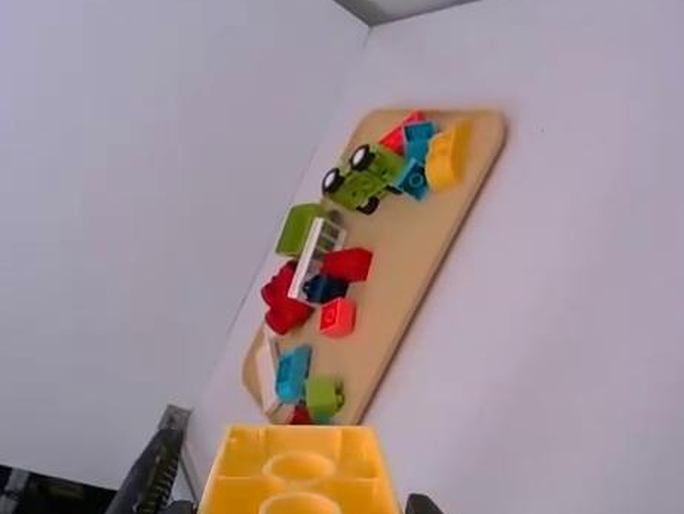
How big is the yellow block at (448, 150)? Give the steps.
Real size ≈ 5.7 cm
Edges: (444, 187), (451, 127)
Size in pixels = √((451 - 444)² + (187 - 127)²) = 60 px
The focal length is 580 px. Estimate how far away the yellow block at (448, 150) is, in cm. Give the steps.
Distance = focal length · real size / size in pixels = 580 · 5.7 / 60 = 55.1 cm
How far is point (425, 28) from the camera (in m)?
0.685
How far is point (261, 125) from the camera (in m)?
0.804
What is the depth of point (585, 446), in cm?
34.6
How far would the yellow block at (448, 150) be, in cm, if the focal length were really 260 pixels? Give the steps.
Distance = focal length · real size / size in pixels = 260 · 5.7 / 60 = 24.7 cm
